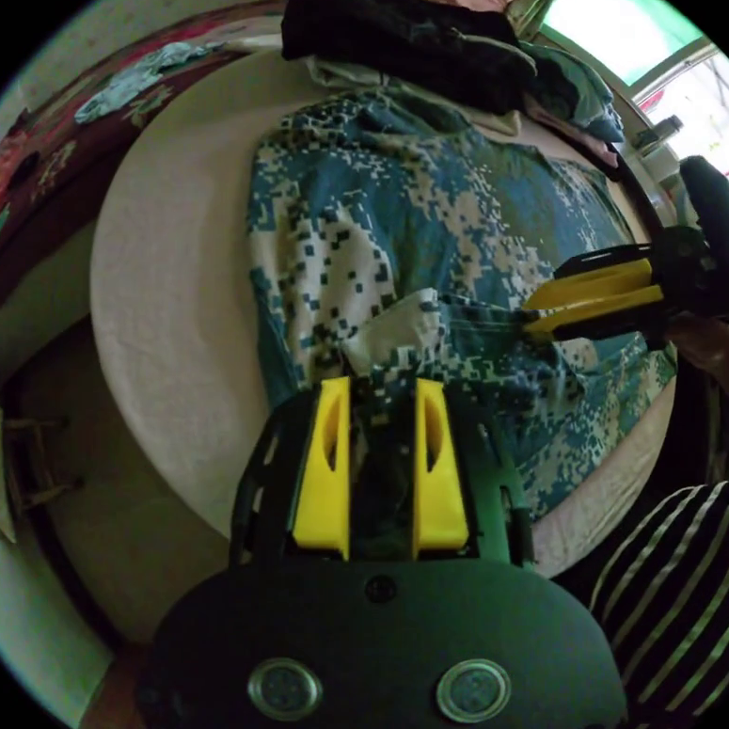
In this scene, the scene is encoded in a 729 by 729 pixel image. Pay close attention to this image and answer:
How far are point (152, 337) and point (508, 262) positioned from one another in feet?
0.84

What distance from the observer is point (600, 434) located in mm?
179

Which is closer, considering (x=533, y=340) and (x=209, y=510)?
(x=209, y=510)

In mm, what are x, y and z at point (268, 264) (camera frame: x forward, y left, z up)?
(141, 55, 57)

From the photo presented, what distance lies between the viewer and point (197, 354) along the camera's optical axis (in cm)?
13.5

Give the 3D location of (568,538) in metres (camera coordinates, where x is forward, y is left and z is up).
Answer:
(0.165, -0.189, -0.160)

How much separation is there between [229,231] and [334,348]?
0.348 ft

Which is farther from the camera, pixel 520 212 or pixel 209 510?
pixel 520 212

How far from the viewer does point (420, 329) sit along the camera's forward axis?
13.8 centimetres

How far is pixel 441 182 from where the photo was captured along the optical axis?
185 mm

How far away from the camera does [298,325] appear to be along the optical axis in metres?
0.14

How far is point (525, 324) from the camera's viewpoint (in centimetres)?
16.9

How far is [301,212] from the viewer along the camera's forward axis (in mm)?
149

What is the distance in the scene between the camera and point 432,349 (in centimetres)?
14.4

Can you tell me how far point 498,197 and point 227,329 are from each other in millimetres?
247

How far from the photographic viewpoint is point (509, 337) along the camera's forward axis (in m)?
0.17

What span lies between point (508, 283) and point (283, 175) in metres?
0.18

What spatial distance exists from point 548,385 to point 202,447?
0.23m

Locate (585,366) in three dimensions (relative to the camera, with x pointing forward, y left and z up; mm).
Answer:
(187, -198, 2)

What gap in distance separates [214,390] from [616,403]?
34.4cm
